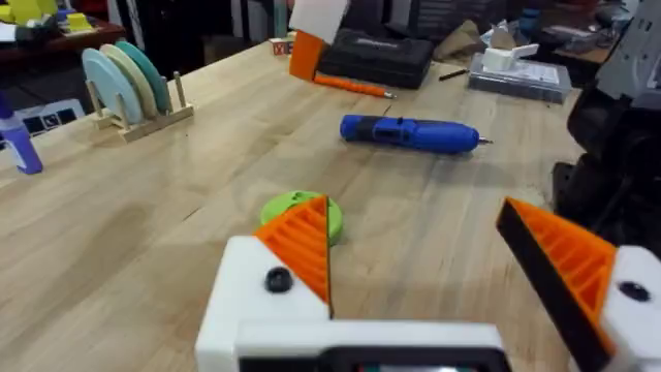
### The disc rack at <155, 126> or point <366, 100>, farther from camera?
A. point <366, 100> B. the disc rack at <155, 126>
A

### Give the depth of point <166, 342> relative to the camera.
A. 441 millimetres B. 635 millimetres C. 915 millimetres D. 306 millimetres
D

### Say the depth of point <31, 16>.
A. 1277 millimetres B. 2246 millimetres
A

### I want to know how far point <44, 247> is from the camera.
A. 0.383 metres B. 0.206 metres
A

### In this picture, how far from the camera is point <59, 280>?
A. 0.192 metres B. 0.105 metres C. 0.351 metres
C

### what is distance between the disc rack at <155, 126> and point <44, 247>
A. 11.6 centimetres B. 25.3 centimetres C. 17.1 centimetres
B

